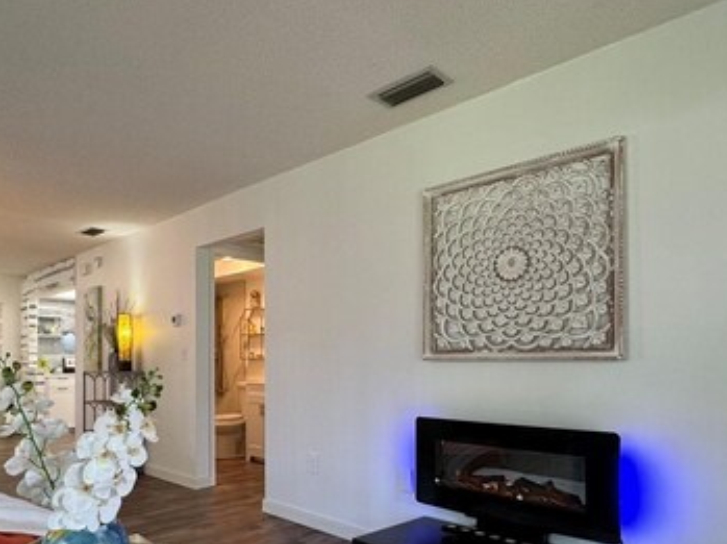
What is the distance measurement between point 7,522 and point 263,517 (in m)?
2.00

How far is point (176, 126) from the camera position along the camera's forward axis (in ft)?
10.3

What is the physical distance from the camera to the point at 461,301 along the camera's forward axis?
9.85 ft

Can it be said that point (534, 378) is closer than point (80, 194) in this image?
Yes

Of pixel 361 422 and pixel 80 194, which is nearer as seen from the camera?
pixel 361 422

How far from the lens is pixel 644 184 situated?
8.56 ft

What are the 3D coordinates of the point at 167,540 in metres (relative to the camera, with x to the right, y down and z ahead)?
(-1.20, 1.65, 2.91)

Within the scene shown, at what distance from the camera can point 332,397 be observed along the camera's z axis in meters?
3.51

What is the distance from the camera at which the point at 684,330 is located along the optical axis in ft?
7.96

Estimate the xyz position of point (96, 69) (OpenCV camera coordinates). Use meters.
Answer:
(-1.27, -0.94, 2.50)

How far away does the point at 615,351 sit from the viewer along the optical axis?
253 centimetres

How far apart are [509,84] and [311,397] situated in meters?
2.14

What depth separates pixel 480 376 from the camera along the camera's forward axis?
9.52 feet

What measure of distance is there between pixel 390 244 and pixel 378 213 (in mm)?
231

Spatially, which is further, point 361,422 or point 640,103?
point 361,422

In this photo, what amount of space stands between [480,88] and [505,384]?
1.50 metres

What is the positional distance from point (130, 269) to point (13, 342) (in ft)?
12.7

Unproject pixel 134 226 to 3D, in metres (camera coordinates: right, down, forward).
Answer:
(-2.33, -0.46, 5.19)

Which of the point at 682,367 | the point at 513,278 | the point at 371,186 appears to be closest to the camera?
the point at 682,367

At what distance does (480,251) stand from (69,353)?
25.8 feet

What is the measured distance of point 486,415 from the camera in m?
2.83

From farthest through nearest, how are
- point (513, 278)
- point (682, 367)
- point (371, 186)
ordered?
1. point (371, 186)
2. point (513, 278)
3. point (682, 367)

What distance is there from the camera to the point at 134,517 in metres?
3.36
